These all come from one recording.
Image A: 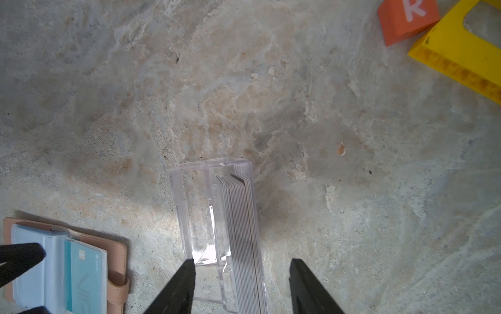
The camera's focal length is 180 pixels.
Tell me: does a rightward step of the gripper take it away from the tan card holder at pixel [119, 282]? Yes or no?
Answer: yes
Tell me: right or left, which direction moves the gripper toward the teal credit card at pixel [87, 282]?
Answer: left
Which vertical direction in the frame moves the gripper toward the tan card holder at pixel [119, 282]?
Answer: down
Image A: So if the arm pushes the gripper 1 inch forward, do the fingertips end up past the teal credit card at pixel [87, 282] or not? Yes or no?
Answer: no
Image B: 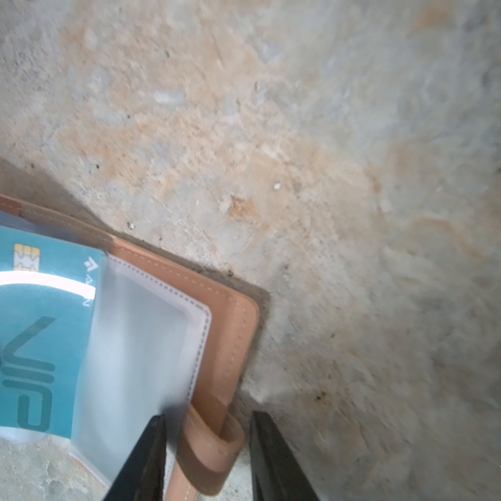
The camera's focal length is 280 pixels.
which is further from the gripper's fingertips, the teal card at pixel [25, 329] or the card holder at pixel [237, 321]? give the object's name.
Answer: the teal card
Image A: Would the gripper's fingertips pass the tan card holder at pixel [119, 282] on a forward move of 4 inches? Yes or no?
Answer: yes
